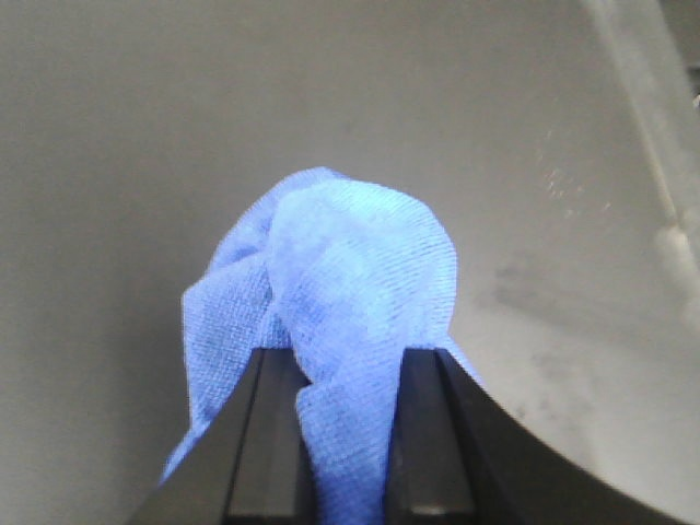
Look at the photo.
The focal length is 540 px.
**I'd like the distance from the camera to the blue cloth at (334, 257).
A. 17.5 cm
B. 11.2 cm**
B

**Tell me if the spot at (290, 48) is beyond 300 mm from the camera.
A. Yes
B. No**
B

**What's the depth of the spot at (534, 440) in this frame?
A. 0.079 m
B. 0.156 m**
A

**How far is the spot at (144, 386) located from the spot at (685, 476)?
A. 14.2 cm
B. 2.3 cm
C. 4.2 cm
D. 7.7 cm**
A

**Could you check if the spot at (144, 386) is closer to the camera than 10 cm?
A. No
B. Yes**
A

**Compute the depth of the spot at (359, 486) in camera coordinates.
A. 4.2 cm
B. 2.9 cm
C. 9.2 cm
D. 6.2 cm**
C

